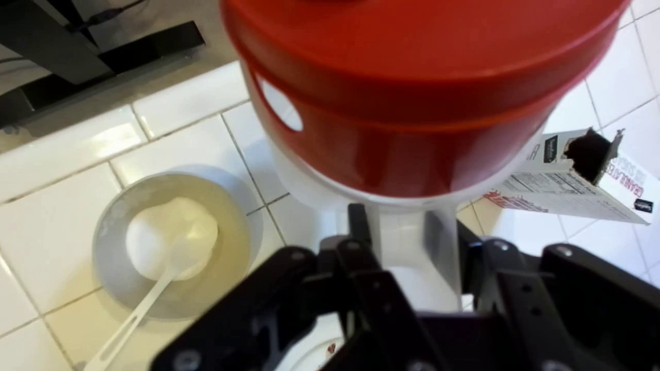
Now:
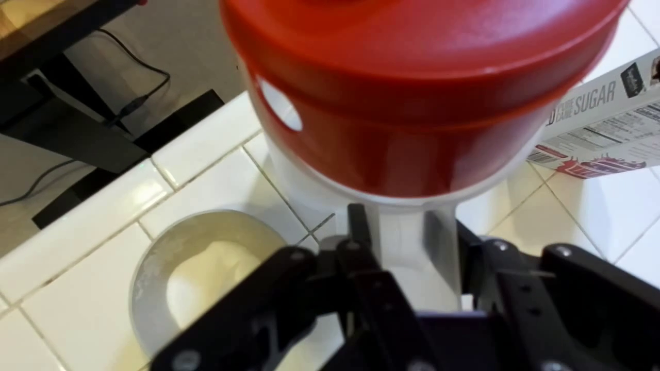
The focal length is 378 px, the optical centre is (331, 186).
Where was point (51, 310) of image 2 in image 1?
[11, 226]
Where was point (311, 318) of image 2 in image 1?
on the gripper
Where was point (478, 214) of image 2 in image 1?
hidden
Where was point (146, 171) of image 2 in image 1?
[124, 117]
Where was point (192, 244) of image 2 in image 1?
[158, 195]
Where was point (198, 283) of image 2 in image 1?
[157, 230]
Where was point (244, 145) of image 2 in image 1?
[223, 113]
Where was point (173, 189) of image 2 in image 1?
[148, 140]
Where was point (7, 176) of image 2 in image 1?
out of view
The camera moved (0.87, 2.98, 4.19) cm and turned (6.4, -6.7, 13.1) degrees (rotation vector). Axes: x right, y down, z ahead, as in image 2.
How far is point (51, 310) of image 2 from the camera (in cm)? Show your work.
Match in image 1: (11, 226)
Lens distortion: small
Corrected for the turn = (11, 226) rotated by (-6.4, 6.7, -13.1) degrees = (93, 327)
Disparity in x = 93 − 51 = 42 px
Pixels from centre = 93 − 331 = -238 px
Depth = (focal length × move right − pixels from centre × move ahead) / disparity = (378 × 0.87 − (-238) × 4.19) / 42 = (328.86 − (-997.22)) / 42 = 1326.08 / 42 = 31.6 cm
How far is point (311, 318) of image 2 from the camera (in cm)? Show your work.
Match in image 1: it moves with the camera, so can't triangulate
Estimated depth ≈ 12.0 cm
